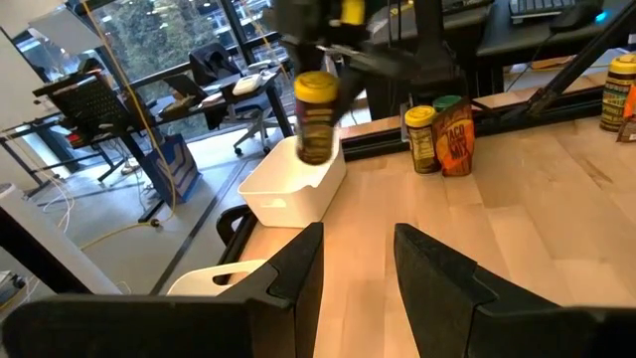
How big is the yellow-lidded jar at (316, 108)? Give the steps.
True size ≈ 11.0 cm
Edges: (316, 72), (316, 164)
Size in pixels = 164 - 72 = 92 px
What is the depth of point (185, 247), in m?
2.172
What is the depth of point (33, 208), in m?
1.203
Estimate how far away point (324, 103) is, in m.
0.345
